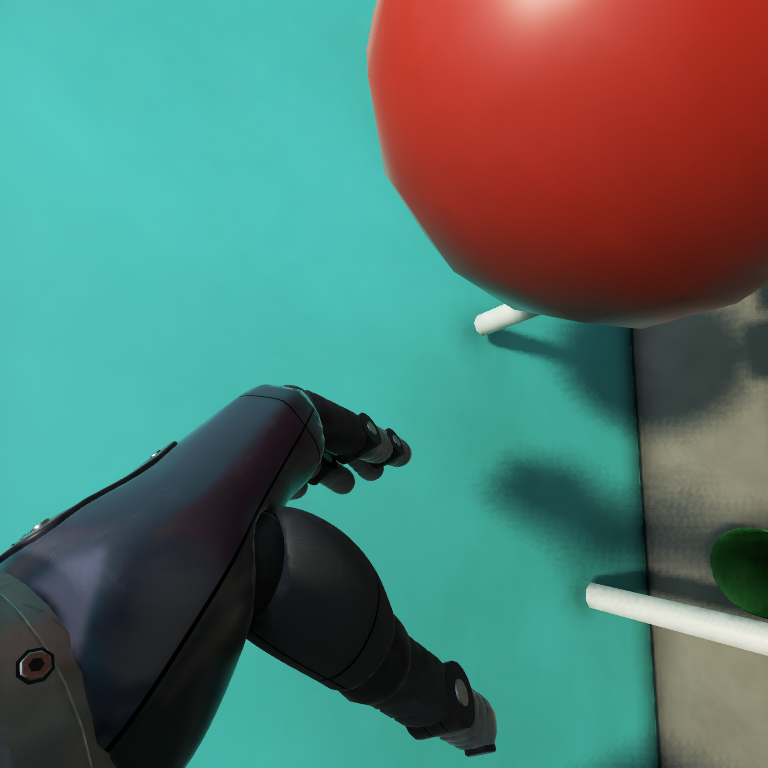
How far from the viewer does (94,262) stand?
0.315m

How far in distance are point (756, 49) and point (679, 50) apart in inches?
0.73

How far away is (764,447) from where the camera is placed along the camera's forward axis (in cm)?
49.4

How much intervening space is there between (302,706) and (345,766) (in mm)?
63

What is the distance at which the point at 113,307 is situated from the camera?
12.44 inches

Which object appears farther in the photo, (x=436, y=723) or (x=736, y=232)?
(x=736, y=232)

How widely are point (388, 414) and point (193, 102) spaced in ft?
1.045

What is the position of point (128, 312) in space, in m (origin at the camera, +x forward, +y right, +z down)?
(0.320, -0.187, -0.052)

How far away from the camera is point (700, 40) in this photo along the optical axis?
0.112 metres

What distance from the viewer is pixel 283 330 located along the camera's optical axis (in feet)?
1.243

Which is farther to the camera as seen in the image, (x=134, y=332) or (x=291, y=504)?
(x=291, y=504)

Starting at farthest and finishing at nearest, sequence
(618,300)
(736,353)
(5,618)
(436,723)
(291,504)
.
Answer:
1. (736,353)
2. (291,504)
3. (618,300)
4. (436,723)
5. (5,618)

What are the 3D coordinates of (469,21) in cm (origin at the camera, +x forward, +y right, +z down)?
(12.8, 2.5, -10.6)

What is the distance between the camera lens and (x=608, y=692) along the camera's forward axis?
508mm

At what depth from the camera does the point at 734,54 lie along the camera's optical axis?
0.369 feet

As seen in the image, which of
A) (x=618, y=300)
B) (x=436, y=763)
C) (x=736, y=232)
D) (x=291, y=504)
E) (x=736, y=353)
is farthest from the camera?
(x=736, y=353)

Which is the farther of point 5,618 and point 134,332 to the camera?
point 134,332

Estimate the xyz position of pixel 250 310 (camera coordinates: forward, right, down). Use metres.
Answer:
(0.367, -0.112, -0.062)

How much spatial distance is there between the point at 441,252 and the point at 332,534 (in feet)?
0.484

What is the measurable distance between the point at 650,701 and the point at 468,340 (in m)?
0.504

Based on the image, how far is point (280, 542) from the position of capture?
9.4cm

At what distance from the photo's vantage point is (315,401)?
15.0cm

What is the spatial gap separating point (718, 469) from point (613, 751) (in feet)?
1.136
